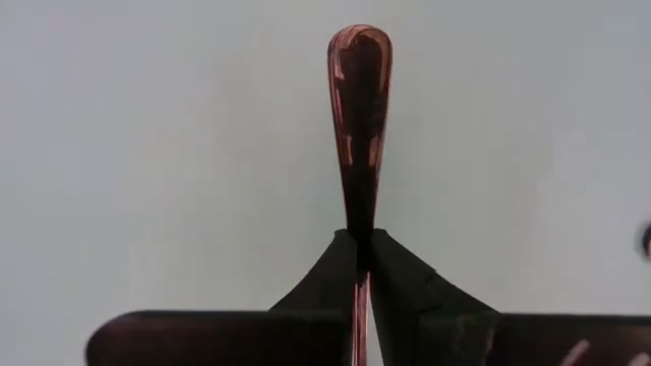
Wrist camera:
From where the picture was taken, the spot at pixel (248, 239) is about 6 in away.
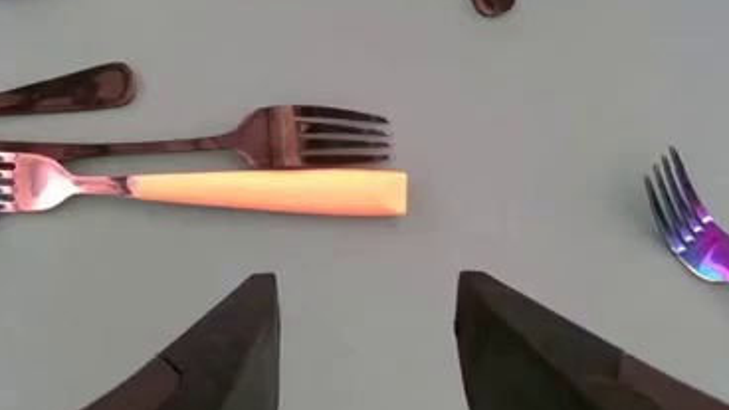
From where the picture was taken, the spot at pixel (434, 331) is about 11 in away.
